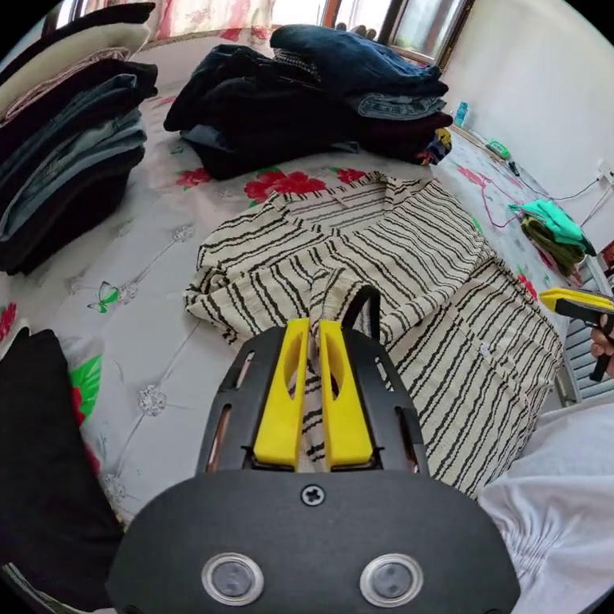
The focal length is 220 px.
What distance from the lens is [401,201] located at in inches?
16.13

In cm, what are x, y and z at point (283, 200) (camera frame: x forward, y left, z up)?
(34.0, 4.0, 17.1)

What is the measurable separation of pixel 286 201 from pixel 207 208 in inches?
5.32

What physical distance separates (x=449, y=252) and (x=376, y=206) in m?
0.164

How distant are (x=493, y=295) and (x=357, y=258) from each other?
0.966 feet

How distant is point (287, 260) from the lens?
0.290 m

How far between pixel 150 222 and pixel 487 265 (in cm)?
65.7

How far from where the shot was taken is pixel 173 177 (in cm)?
38.6

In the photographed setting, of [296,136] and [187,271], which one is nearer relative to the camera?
[187,271]

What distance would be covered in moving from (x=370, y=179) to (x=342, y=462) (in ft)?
1.716

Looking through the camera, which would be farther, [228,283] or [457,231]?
[457,231]

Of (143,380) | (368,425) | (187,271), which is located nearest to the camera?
(368,425)

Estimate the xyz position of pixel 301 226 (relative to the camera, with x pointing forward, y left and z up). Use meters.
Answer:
(0.341, 0.009, 0.127)

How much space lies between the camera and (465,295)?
12.84 inches

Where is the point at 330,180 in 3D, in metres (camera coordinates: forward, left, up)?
(0.428, -0.048, 0.267)

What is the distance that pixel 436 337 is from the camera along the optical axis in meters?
0.279

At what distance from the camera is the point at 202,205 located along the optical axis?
0.347m

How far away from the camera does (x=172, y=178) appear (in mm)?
384

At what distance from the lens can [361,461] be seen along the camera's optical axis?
5.7 centimetres

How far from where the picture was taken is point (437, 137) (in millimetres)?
492

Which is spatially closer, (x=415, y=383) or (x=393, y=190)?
(x=415, y=383)

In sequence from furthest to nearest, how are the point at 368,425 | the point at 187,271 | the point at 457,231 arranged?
the point at 457,231 → the point at 187,271 → the point at 368,425

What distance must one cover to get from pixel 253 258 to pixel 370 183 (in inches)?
13.18
